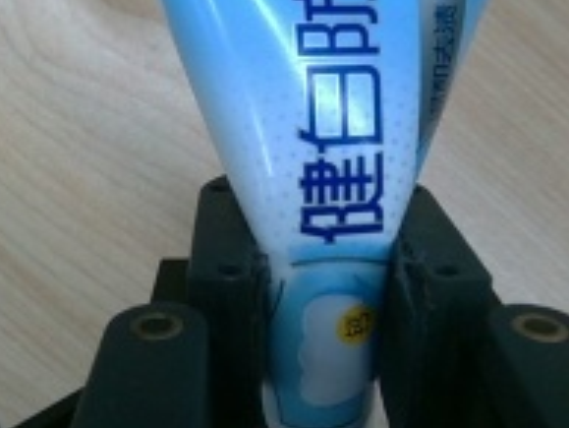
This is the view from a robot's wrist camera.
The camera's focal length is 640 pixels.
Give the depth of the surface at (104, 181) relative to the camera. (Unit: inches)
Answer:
7.1
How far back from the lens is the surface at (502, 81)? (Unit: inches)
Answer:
7.5
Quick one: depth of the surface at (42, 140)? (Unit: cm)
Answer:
17.9
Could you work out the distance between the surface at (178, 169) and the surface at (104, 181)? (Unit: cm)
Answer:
2.1
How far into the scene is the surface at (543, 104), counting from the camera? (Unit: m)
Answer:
0.191
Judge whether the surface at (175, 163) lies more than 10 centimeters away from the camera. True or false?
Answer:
true
